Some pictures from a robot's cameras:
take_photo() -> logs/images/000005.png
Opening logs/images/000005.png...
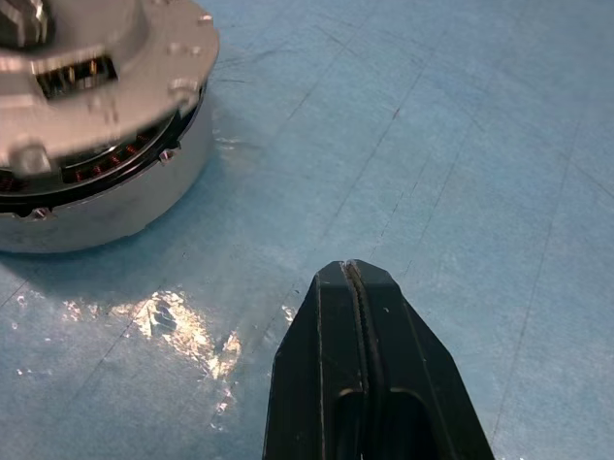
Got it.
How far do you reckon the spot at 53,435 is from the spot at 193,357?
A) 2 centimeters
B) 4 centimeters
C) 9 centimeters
B
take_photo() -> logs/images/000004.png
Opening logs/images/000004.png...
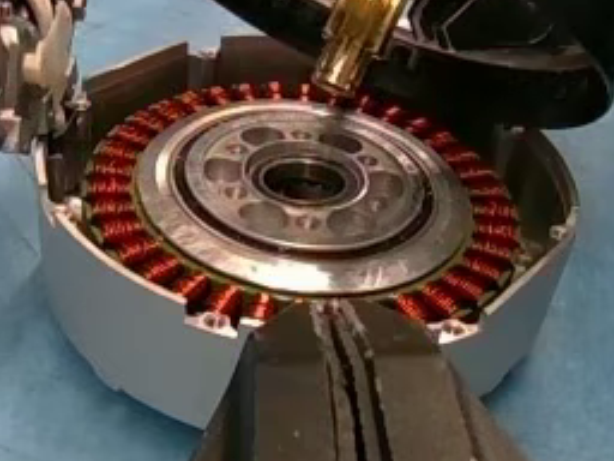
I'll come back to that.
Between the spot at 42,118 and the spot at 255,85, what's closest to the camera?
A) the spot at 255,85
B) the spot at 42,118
B
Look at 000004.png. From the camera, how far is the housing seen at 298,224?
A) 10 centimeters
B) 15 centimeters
B
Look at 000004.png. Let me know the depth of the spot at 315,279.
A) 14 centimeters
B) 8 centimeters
A
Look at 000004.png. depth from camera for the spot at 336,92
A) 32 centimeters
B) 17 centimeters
B
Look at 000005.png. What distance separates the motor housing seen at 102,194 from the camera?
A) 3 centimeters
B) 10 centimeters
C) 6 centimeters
B
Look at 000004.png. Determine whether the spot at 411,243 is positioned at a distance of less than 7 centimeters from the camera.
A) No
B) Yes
A
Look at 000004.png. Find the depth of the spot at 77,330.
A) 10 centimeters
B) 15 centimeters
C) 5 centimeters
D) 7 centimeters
B
